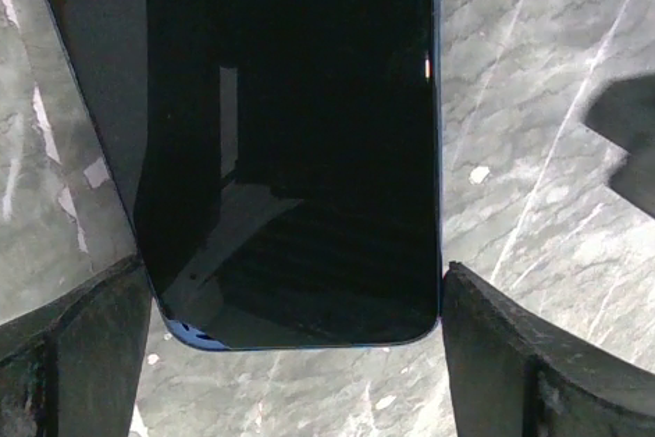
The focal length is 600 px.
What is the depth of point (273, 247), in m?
0.135
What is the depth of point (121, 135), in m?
0.122
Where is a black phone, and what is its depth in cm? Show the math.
Pixel: (252, 11)
Edge pixels: (88, 107), (437, 101)
Size in the image = √((437 − 88)² + (107 − 101)²) = 349 px
Real size ≈ 7.0 cm
Distance = focal length × real size / size in the image = 600 × 7.0 / 349 = 12.0 cm
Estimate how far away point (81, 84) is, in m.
0.119
